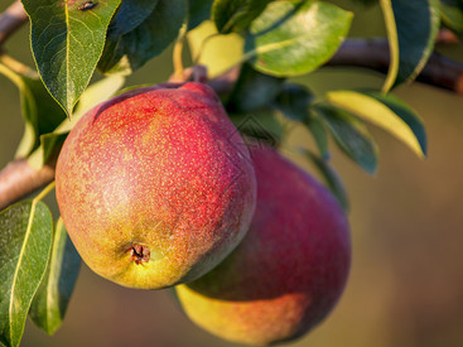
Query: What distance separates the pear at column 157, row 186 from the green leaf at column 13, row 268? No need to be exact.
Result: 7 centimetres
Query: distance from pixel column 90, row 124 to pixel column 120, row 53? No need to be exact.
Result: 4 centimetres
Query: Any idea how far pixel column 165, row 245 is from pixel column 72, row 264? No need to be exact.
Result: 8 centimetres
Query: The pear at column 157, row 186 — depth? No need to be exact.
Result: 31 centimetres
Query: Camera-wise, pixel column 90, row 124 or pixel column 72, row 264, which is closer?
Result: pixel column 90, row 124
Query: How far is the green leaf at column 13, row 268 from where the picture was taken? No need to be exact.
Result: 35 centimetres
